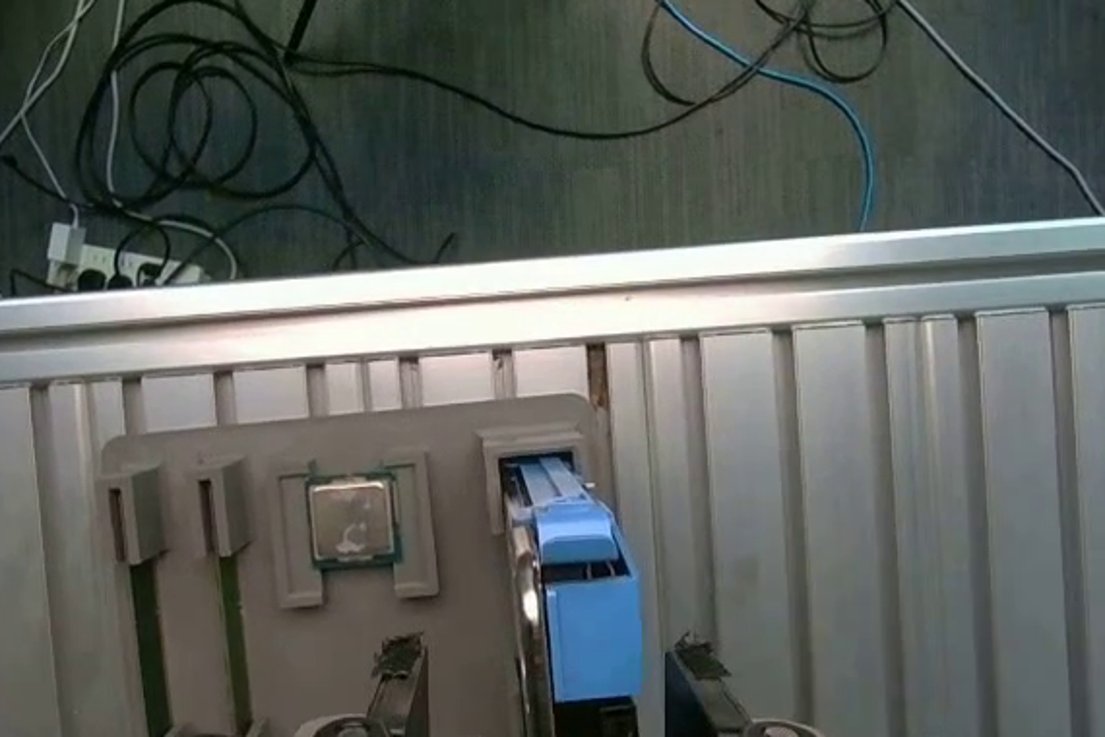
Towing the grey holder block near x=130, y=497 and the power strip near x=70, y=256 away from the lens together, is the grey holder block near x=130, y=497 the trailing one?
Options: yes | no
yes
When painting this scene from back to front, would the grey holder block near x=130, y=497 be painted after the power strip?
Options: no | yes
yes
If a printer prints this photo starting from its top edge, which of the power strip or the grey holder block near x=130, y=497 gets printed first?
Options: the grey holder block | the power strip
the power strip
